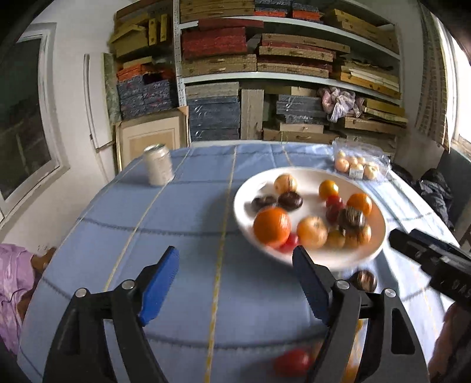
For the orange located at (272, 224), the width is 44 mm.
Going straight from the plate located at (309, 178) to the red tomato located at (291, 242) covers 198 mm.
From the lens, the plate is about 363 mm away.
